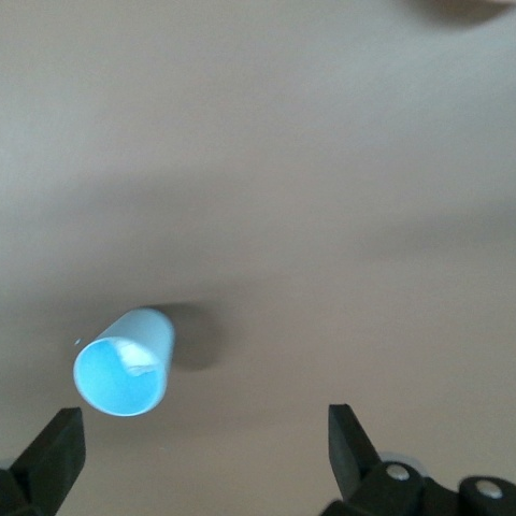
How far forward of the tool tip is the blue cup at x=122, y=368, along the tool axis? Around 211mm forward.
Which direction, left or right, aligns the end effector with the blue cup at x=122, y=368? Confirmed: left.
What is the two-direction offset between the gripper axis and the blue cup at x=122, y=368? It's 92mm left and 64mm down.
